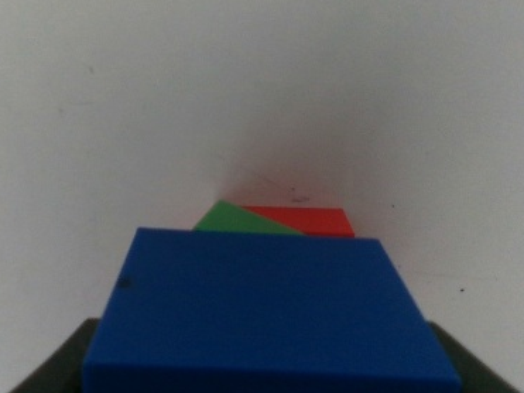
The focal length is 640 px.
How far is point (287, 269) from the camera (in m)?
0.135
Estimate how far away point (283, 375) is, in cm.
9.8
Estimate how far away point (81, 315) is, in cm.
25.5
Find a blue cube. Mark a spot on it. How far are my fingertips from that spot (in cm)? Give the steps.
Where the fingertips would meet: pixel (254, 366), depth ~ 11.9 cm
Blue cube: pixel (270, 325), depth ~ 11.1 cm
Forward = object depth - fingertip depth = 11.1 - 11.9 = -0.8 cm
Right of the fingertips ~ 0.2 cm
Down from the fingertips ~ -0.9 cm
Distance = sqrt(forward**2 + right**2 + down**2) = sqrt((-0.8)**2 + 0.2**2 + (-0.9)**2) = 1.2 cm
